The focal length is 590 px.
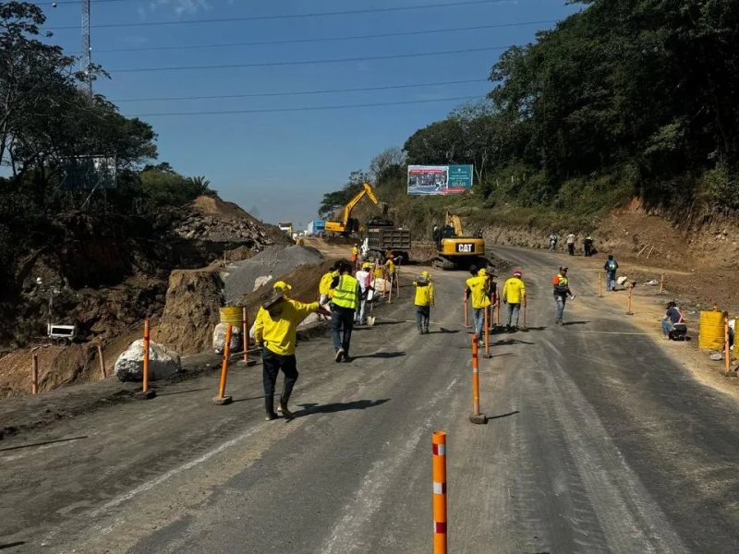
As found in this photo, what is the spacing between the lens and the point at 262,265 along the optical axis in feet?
105

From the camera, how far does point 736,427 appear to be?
8289 millimetres

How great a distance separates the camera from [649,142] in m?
39.2

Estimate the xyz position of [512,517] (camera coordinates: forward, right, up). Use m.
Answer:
(5.25, 1.27, -2.14)

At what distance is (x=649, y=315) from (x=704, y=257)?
16854 millimetres

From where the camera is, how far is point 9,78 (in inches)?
1247

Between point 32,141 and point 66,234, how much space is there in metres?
11.2

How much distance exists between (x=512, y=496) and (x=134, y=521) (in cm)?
348

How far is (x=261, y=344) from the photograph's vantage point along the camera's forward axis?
27.1 feet

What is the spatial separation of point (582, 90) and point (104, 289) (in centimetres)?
3690

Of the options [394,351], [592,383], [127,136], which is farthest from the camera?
[127,136]

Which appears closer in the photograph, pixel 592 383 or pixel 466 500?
pixel 466 500

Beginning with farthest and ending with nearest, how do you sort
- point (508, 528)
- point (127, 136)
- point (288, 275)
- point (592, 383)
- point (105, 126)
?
1. point (127, 136)
2. point (105, 126)
3. point (288, 275)
4. point (592, 383)
5. point (508, 528)

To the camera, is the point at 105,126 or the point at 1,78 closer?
the point at 1,78

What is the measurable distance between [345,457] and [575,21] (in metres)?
56.1

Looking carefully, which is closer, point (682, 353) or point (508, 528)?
point (508, 528)

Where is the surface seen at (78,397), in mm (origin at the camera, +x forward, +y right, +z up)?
(10016, -4943, -2044)

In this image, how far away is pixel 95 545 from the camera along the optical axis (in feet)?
15.6

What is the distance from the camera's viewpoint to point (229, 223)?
5062 cm

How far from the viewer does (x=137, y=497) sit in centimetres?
568

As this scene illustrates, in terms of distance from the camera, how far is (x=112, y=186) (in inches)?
1801

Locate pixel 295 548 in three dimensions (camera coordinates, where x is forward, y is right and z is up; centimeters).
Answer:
(468, -59, -216)

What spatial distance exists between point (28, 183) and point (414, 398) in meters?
47.4
